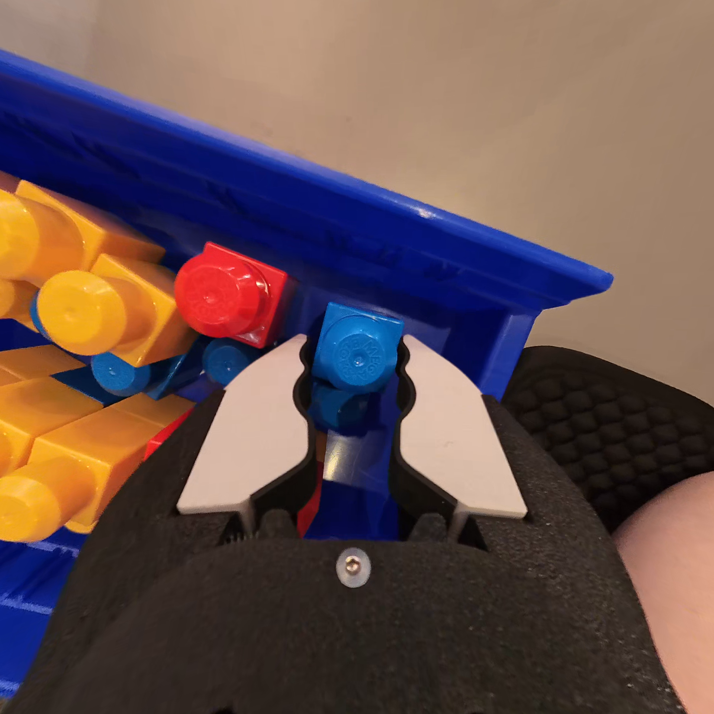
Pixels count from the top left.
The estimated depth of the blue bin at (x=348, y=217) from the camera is 10.3 centimetres.
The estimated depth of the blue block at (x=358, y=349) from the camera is 10.2 centimetres.
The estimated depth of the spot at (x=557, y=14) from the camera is 16.7 centimetres.
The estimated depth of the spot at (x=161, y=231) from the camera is 17.5 centimetres.
